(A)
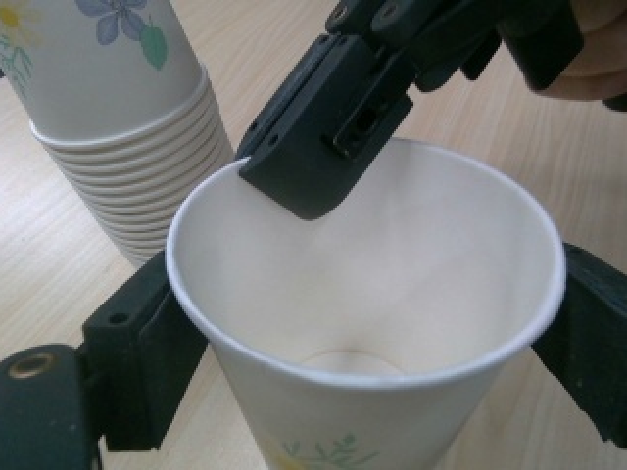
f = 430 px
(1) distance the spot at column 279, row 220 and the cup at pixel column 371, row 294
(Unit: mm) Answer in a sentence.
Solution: I'd say 35mm.
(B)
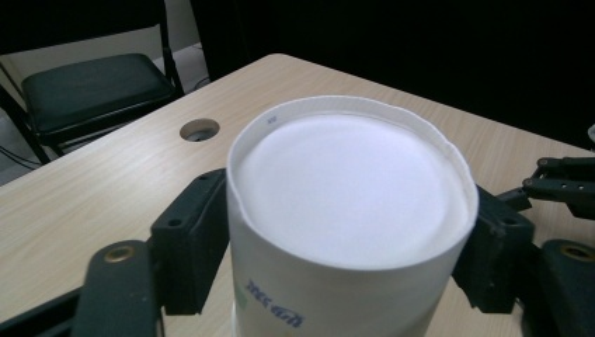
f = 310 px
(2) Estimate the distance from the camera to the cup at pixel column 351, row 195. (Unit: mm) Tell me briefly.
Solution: About 69mm.
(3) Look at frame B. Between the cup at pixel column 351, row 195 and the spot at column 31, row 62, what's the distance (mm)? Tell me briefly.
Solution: 1539mm or so.
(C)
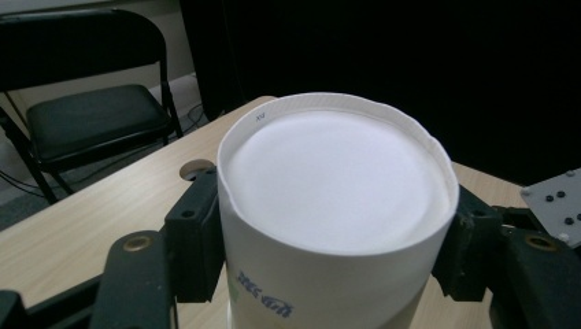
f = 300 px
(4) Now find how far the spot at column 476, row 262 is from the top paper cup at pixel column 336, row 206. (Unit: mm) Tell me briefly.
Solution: Best guess: 38mm.
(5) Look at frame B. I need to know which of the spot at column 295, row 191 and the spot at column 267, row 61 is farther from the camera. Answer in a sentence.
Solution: I'd go with the spot at column 267, row 61.
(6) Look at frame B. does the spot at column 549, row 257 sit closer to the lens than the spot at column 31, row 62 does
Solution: Yep.
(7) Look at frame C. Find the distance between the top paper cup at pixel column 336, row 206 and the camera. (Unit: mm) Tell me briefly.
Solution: 69mm, roughly.
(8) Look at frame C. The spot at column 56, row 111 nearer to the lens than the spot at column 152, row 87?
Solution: Yep.
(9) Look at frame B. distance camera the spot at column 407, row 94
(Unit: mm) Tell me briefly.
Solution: 458mm, roughly.
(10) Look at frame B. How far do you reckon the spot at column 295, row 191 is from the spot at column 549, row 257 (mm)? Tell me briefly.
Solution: Best guess: 53mm.
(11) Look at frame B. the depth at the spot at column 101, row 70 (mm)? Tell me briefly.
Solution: Estimated at 1010mm.
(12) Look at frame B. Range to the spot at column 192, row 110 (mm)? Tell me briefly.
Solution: Around 420mm.
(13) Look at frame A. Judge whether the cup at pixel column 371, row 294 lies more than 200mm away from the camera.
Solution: Nope.
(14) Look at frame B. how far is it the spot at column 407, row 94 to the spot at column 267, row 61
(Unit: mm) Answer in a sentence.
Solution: It comes to 248mm.
